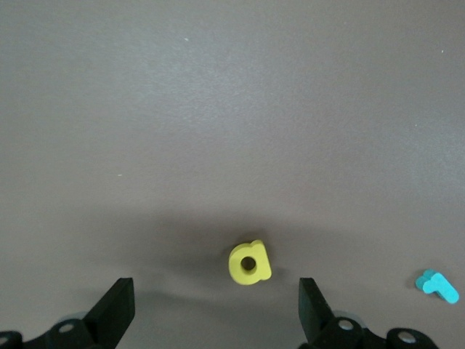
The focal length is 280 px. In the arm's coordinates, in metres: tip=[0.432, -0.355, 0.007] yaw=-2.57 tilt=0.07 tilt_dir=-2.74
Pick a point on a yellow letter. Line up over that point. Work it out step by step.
Yellow letter: pixel (254, 250)
Spot straight below the gripper: (216, 271)
Error right in the image ≈ 0.024 m
Error up in the image ≈ 0.014 m
Image right, in the arm's axes = (cos(yaw), sin(yaw)) = (cos(-2.57), sin(-2.57)) = (-0.841, -0.541)
Image up, in the arm's axes = (-sin(yaw), cos(yaw)) = (0.541, -0.841)
Move = error right × image right + error up × image up = 0.024 × (-0.841, -0.541) + 0.014 × (0.541, -0.841) = (-0.013, -0.025) m
New position = tip + move = (0.432, -0.355) + (-0.013, -0.025) = (0.419, -0.380) m
Distance to move = √((-0.013)² + (-0.025)²) = 0.028 m
Lined up before moving (within 0.02 m)? 0.028 ≥ 0.02, so no
